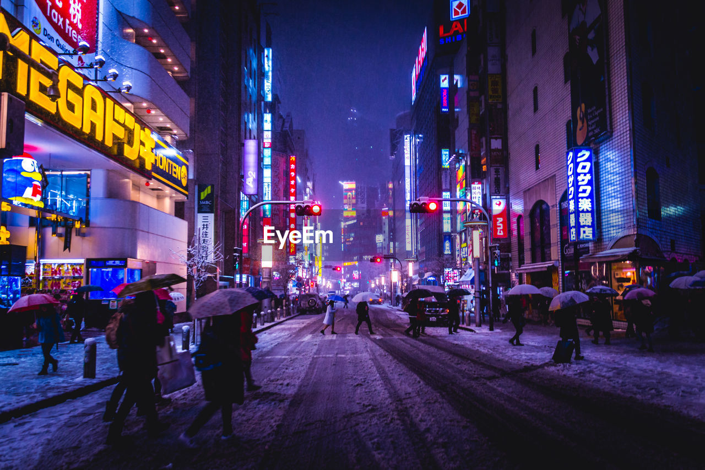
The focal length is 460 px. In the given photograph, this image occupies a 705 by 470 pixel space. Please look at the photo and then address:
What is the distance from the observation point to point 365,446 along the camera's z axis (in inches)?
214

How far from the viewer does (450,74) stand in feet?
229

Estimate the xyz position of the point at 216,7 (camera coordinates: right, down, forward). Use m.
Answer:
(-12.54, -20.96, 42.28)

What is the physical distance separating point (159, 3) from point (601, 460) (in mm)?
31475

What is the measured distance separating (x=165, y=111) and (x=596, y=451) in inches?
1082

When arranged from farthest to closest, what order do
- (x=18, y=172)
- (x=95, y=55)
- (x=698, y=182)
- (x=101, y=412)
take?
(x=698, y=182) → (x=95, y=55) → (x=18, y=172) → (x=101, y=412)

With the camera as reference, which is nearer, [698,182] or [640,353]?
[640,353]

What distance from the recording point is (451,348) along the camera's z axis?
15.4m

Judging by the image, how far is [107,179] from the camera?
22219 mm

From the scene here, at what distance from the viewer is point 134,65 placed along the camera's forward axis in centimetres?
2383

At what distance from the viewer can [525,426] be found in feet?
20.0

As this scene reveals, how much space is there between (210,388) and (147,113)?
83.8 feet

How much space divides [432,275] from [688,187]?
50090 millimetres

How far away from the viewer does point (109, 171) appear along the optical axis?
22359 mm

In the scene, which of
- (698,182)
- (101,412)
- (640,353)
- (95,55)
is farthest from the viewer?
(698,182)

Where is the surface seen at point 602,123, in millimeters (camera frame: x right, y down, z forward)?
(11604, -5194, 21266)

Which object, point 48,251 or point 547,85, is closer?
point 48,251

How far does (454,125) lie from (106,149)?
54850 millimetres

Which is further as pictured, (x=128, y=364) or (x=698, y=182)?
(x=698, y=182)

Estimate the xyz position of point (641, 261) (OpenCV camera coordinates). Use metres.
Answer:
(12.21, 1.12, 19.31)

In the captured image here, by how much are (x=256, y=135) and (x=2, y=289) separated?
45.5m

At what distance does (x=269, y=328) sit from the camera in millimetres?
26453

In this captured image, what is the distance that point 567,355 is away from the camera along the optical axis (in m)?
11.2
